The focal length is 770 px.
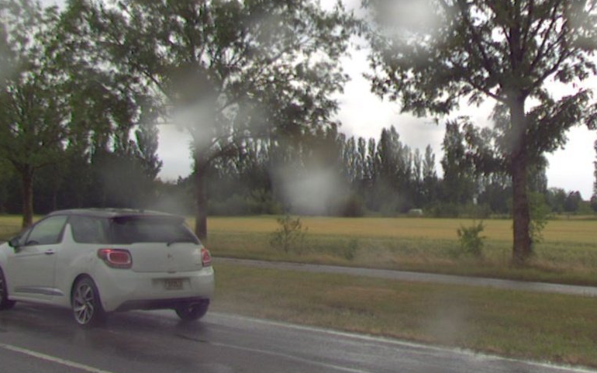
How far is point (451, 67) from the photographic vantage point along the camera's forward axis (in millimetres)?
18336

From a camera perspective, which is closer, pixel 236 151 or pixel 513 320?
pixel 513 320

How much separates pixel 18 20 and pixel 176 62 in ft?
48.9

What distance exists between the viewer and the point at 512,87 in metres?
17.2

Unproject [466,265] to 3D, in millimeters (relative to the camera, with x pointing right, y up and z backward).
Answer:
(4583, -2084, -20691)

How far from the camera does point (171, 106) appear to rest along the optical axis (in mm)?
29204

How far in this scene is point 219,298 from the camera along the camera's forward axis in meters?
8.81

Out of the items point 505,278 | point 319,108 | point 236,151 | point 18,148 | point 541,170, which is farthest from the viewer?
point 18,148

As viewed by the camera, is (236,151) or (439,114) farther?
(236,151)

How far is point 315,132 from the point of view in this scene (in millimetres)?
28930

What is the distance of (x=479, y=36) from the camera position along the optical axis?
1788cm

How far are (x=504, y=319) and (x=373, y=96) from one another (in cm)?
1197

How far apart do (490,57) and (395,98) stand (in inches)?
123

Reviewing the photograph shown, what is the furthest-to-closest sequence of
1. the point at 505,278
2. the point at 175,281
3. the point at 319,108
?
the point at 319,108
the point at 505,278
the point at 175,281

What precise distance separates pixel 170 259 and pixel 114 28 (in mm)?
20246

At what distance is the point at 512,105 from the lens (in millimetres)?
19511

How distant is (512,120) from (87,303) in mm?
13151

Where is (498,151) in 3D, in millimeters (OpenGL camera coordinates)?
(5316, 887, -20065)

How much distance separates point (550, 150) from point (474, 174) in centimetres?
215

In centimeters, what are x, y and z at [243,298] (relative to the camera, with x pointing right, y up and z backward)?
(-62, -125, -903)

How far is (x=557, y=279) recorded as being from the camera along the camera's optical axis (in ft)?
56.2

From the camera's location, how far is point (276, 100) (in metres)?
27.7

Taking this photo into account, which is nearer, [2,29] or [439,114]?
[439,114]
